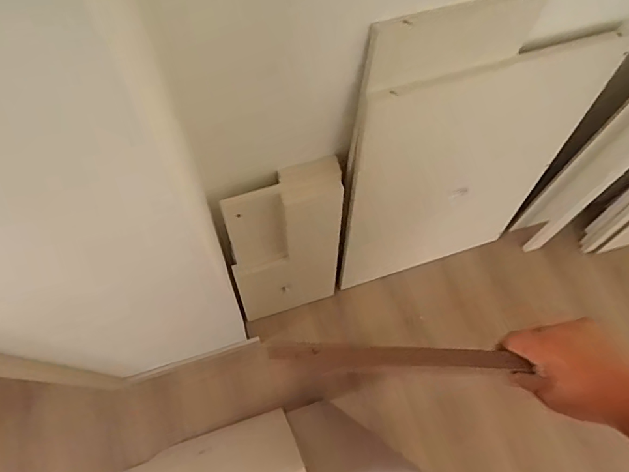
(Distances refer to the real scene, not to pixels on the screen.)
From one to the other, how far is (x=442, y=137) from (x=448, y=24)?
0.44 m

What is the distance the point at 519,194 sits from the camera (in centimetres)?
139.7

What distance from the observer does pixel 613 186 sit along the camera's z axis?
141.3 centimetres

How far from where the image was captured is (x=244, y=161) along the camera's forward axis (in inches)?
41.76

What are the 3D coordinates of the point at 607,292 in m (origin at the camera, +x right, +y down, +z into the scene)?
(0.974, 0.189, 1.549)

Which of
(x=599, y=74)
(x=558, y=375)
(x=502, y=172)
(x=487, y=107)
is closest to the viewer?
(x=558, y=375)

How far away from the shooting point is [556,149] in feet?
4.08

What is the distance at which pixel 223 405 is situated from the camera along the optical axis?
1.30 metres

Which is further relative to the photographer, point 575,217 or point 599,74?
point 575,217

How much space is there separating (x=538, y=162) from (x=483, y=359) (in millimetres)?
990

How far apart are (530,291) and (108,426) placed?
140.6 cm

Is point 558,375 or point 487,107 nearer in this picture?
point 558,375

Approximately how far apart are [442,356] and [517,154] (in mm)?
1001

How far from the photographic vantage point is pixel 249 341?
136.4cm

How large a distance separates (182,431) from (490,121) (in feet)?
3.99

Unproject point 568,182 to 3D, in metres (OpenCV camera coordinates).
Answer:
(0.771, -0.164, 1.409)

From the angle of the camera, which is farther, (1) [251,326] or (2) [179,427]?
(1) [251,326]

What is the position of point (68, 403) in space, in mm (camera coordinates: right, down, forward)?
(-739, 501, 1301)

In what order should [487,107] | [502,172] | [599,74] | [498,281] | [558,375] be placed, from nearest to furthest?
1. [558,375]
2. [599,74]
3. [487,107]
4. [502,172]
5. [498,281]

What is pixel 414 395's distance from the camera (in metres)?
1.39

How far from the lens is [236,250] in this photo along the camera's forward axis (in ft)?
3.73

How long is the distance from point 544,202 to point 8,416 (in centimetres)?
177.0

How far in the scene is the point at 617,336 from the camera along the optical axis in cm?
160.1
